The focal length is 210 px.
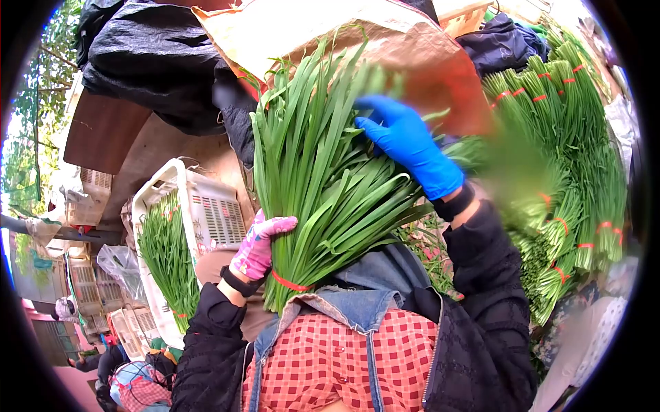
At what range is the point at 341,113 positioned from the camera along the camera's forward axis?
0.857 feet

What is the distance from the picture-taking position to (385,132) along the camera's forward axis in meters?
0.240

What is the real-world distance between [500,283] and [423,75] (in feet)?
1.385

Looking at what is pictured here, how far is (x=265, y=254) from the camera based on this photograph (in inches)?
11.89

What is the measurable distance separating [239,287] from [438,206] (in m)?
0.315

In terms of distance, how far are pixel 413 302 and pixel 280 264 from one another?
21.8cm

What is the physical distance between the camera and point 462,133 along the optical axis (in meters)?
0.524

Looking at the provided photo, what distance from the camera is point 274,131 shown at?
0.887 feet

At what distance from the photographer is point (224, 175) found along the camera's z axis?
930 mm

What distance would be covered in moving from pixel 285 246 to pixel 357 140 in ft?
0.627

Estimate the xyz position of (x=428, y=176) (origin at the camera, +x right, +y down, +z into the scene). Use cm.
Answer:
(12.1, -2.1, 22.6)

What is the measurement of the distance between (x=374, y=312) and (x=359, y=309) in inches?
0.80

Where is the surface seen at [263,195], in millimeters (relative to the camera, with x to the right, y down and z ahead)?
(-89, 2, 299)

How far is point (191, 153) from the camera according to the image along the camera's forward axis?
3.201ft

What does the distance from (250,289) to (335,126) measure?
280mm

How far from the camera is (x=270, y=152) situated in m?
0.256

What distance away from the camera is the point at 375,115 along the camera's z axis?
0.917ft

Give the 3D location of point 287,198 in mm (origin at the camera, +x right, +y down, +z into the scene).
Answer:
(-51, 7, 291)
